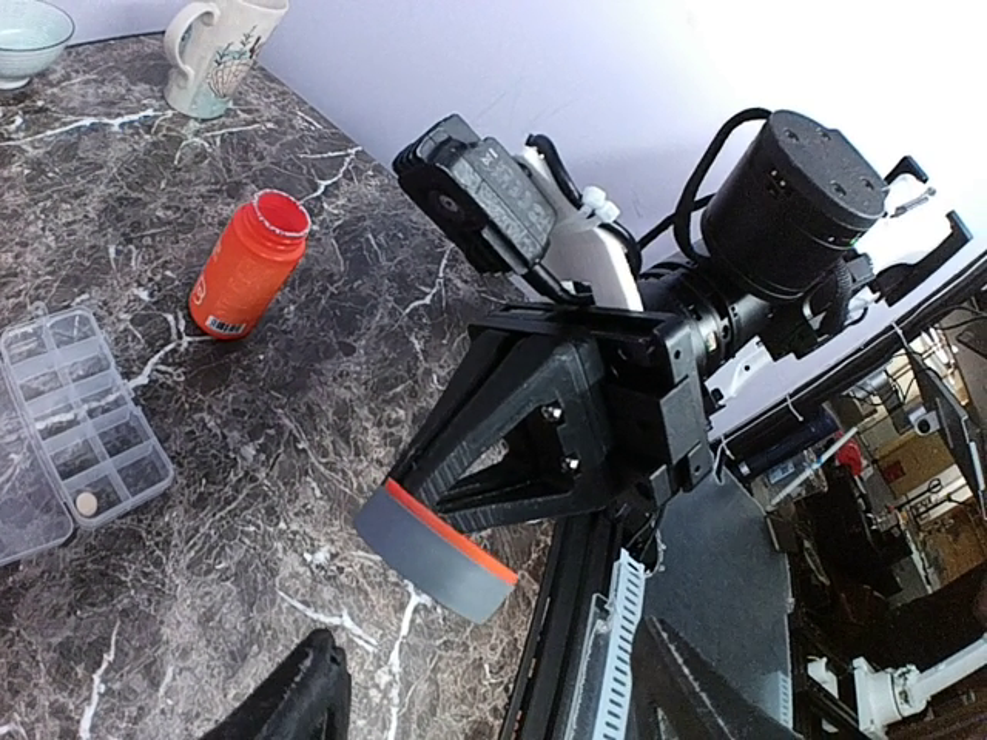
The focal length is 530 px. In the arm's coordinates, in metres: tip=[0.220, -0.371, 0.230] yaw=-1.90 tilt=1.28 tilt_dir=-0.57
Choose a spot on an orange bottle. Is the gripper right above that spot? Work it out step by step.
Orange bottle: pixel (258, 250)
Where the gripper would land: (226, 709)
Offset right in the image ≈ -0.074 m, ignoring height (the point only appears right of the landing spot because of the viewpoint)
Offset up in the image ≈ 0.229 m
Image right, in the arm's axes = (cos(yaw), sin(yaw)) = (cos(-1.90), sin(-1.90)) = (-0.323, -0.946)
Image up, in the arm's axes = (-sin(yaw), cos(yaw)) = (0.946, -0.323)
Move = offset right * image right + offset up * image up = -0.074 * (-0.323, -0.946) + 0.229 * (0.946, -0.323) = (0.241, -0.004) m
Target = tip + move = (0.220, -0.371) + (0.241, -0.004) = (0.461, -0.375) m
Length of the move = sqrt(0.241^2 + (-0.004)^2) = 0.241 m
Lined up (within 0.02 m)? 0.241 >= 0.02, so no
